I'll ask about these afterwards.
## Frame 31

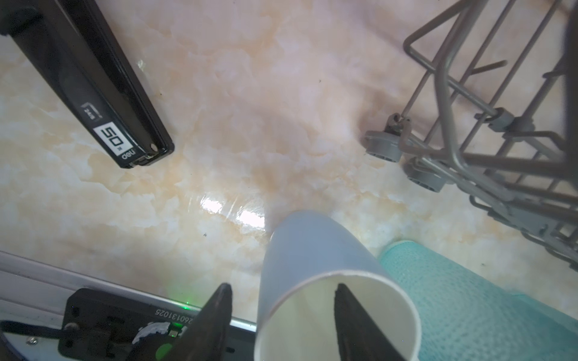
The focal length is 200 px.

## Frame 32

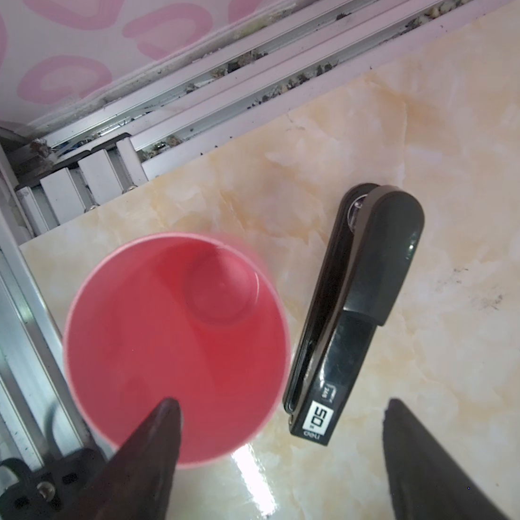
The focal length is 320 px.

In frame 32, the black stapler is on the right.
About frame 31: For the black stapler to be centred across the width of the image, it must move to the right.
